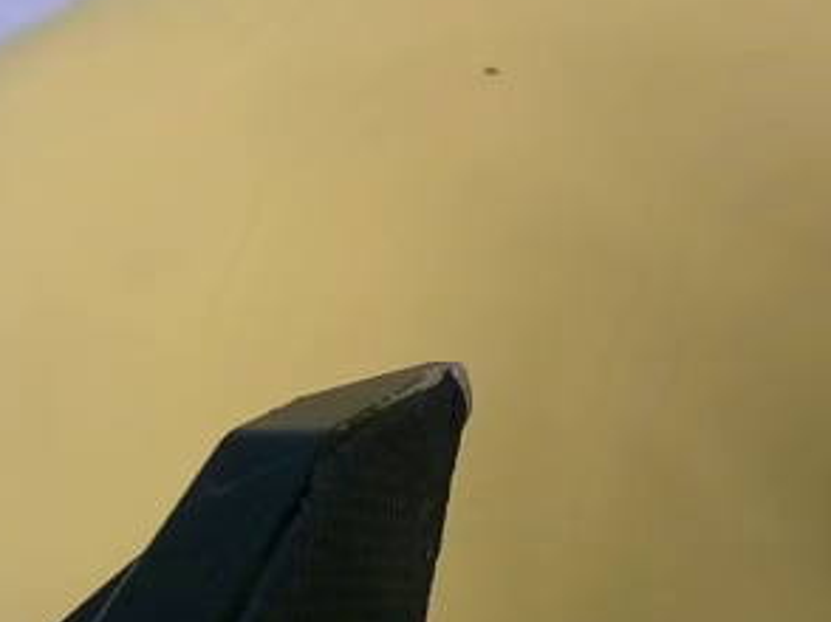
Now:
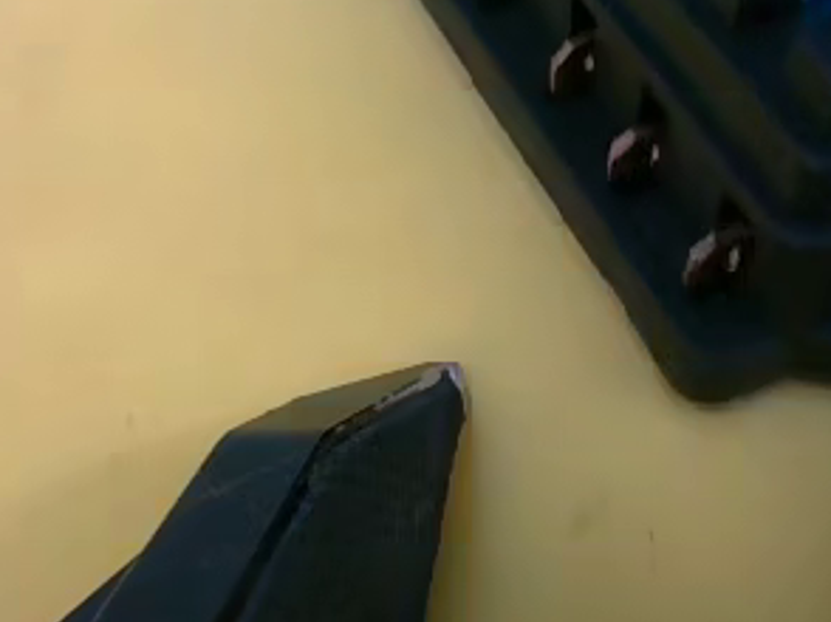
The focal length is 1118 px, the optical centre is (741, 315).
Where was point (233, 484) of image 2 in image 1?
on the gripper
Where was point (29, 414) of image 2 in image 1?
out of view
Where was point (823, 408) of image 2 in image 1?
out of view
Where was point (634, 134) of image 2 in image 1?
out of view
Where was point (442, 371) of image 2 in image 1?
on the gripper
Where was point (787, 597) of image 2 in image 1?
out of view
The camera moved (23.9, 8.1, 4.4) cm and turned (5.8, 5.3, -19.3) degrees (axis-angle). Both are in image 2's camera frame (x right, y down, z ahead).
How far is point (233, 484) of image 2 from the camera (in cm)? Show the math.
In image 1: it moves with the camera, so can't triangulate
Depth by eye ≈ 6.9 cm
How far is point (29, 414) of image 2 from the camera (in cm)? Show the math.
In image 1: out of view, so can't triangulate
Depth by eye ≈ 9.6 cm
